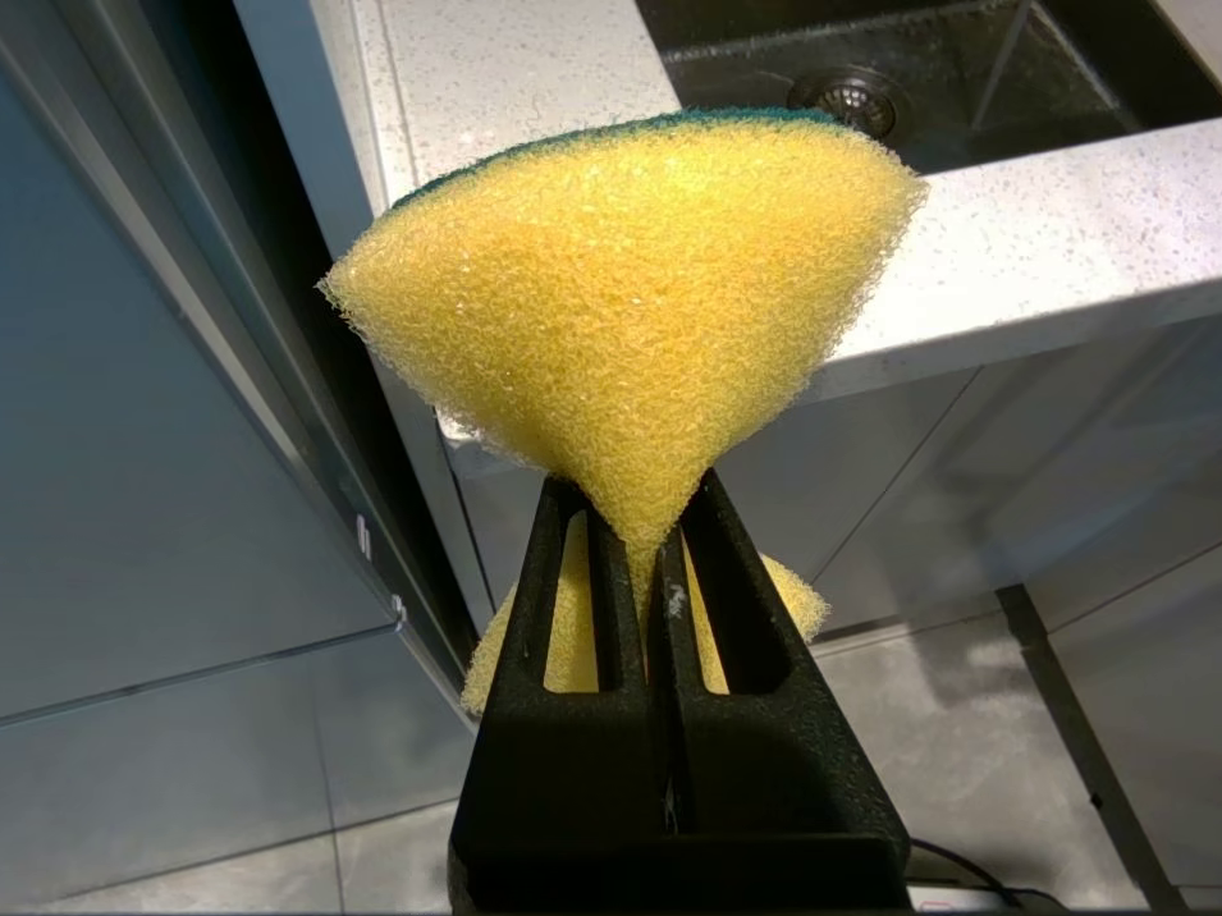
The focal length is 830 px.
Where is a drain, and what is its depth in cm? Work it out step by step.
Position in the image: (850, 94)
Edges: (803, 78), (902, 115)
Apparent size = sqrt((902 - 803)**2 + (115 - 78)**2) = 106 px
Real size ~ 10.2 cm
Distance = focal length * real size / apparent size = 830 * 10.2 / 106 = 79.9 cm
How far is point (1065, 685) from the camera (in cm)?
104.0
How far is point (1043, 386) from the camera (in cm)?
49.5
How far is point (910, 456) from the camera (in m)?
0.56
